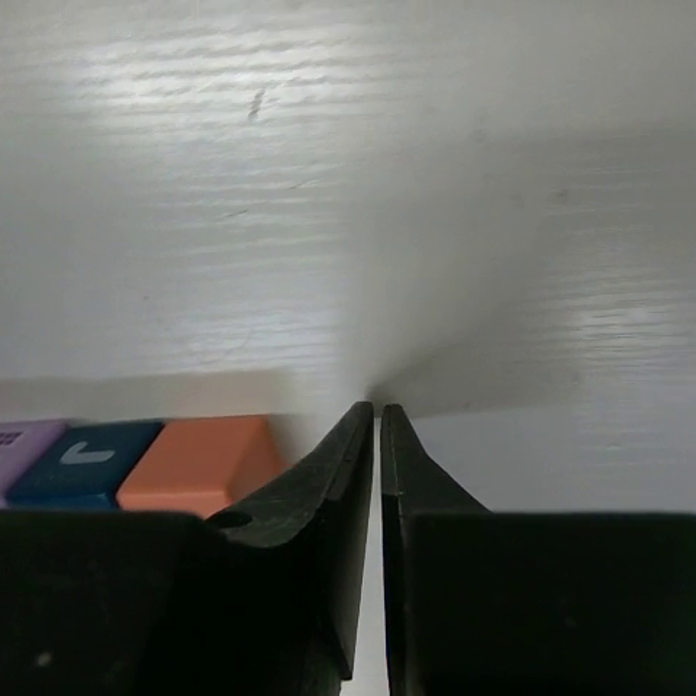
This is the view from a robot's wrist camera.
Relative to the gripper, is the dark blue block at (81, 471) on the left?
Yep.

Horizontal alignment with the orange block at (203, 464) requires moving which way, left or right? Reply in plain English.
left

